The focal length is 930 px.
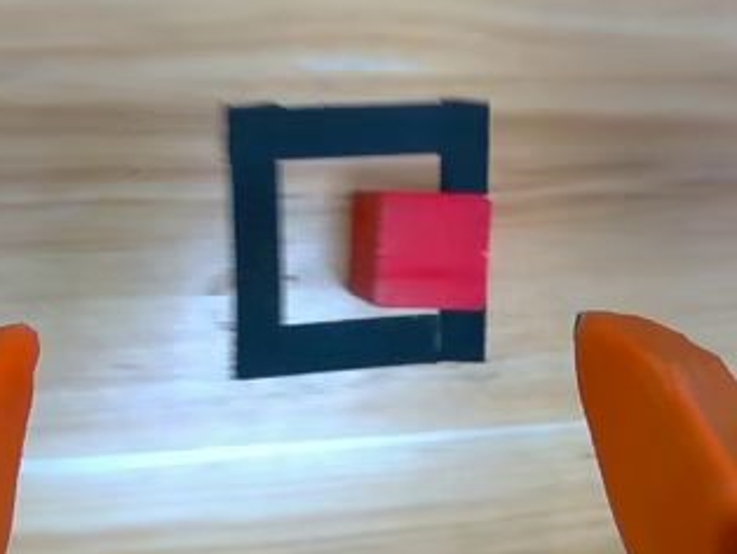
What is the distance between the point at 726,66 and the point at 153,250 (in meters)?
0.238

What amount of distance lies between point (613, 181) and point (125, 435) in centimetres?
21.6

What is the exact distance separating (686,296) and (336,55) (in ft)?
0.574

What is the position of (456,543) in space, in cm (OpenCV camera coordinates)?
(3.5, 10.9, 38.4)

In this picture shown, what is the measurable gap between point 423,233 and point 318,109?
0.216 feet

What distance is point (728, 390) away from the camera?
0.380 ft

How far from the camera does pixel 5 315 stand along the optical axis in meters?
0.325

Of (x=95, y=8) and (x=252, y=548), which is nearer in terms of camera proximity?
(x=95, y=8)

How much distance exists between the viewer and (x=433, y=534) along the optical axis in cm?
38.1

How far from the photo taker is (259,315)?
350mm

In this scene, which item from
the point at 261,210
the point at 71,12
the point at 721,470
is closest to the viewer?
the point at 721,470

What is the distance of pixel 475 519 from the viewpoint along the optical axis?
0.385 m

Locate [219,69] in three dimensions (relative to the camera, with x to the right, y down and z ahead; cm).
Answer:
(-5.5, -7.6, 33.6)

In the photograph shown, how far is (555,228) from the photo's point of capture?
37.8 cm

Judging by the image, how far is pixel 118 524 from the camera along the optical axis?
34.5 cm

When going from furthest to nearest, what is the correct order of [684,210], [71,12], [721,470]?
[684,210] → [71,12] → [721,470]

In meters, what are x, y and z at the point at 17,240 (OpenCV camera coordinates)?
(-0.127, -0.013, 0.323)

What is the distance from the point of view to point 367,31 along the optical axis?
0.348 metres

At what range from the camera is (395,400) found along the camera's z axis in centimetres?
36.9

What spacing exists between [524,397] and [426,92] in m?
0.128

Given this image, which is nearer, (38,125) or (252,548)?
(38,125)

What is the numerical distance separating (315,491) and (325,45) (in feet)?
0.564

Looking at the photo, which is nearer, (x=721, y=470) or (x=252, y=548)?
(x=721, y=470)
